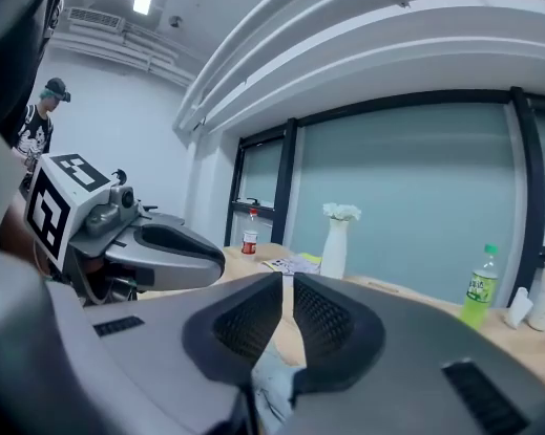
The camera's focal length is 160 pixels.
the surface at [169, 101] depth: 74 inches
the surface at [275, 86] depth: 41 inches
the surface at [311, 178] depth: 48 inches
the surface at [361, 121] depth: 34 inches
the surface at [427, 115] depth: 22 inches
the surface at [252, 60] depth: 31 inches
